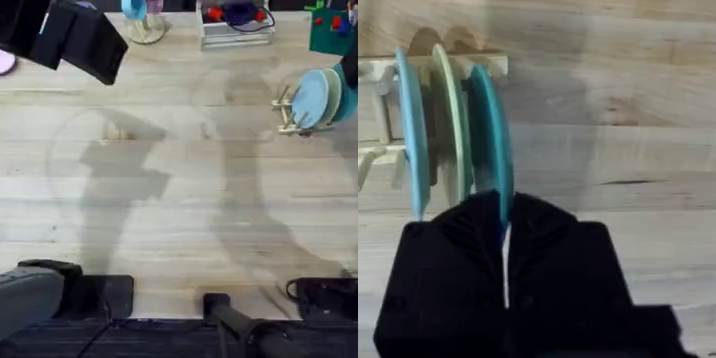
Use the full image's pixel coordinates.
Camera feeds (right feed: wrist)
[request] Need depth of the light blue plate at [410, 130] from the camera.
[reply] Approximately 19.8cm.
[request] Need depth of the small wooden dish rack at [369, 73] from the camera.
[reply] Approximately 25.5cm.
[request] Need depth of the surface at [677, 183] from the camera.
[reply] Approximately 38.4cm.
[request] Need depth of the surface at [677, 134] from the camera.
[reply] Approximately 35.8cm.
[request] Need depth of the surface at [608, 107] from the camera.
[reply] Approximately 32.9cm.
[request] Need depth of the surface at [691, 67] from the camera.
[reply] Approximately 33.0cm.
